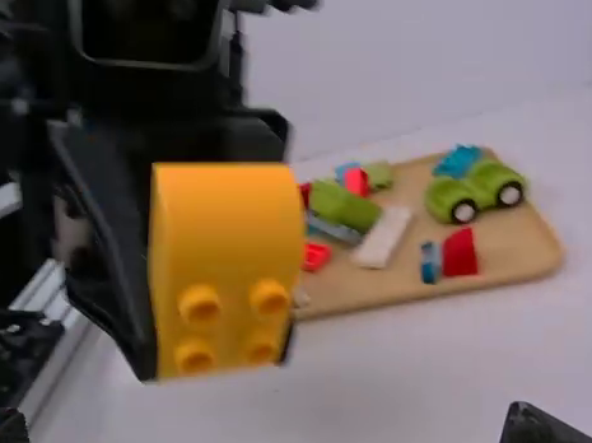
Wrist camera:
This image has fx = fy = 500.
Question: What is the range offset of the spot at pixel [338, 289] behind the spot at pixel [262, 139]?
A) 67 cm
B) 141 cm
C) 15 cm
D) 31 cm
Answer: D

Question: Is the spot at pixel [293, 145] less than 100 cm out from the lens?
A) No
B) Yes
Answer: B

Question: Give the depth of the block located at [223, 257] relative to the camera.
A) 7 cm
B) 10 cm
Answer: B

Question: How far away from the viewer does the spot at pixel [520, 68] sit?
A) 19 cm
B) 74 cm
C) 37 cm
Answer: B

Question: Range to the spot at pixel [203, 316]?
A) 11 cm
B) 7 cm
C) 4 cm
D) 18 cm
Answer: A

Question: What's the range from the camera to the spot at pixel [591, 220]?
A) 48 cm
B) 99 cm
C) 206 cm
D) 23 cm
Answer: A

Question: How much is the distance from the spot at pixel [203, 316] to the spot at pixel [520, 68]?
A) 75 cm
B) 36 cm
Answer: A

